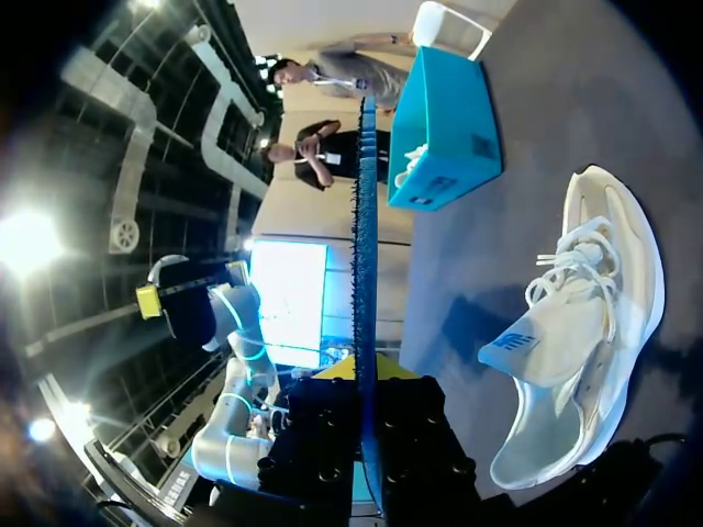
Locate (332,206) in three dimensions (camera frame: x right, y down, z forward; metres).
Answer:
(-0.312, -0.565, 2.001)

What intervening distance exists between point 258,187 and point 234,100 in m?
2.676

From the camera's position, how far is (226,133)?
4.051 m

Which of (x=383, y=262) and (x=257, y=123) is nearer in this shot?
(x=383, y=262)

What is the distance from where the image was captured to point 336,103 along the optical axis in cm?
198.0

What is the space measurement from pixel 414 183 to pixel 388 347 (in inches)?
75.00

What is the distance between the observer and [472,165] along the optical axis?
12.82 inches

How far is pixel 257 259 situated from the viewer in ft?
5.905

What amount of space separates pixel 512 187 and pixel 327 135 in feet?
5.587

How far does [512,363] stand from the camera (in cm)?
9.2

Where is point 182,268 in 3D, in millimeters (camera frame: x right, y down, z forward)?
(-230, -2, 221)

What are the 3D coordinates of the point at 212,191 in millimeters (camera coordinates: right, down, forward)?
(-3619, -1837, 4307)

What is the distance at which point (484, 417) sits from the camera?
0.300 m

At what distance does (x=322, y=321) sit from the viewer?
1.863 m

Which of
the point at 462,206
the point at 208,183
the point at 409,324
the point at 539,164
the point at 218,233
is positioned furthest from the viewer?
the point at 218,233

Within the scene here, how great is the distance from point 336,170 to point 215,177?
14.565 feet

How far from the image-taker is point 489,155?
31.5 cm

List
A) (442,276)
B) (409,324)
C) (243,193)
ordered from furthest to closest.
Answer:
1. (243,193)
2. (409,324)
3. (442,276)

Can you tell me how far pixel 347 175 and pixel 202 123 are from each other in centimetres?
437.3

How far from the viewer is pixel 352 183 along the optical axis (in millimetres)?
2077

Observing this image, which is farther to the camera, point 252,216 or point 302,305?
point 252,216

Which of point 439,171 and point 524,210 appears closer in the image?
point 524,210

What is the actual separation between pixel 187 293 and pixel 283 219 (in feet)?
6.104
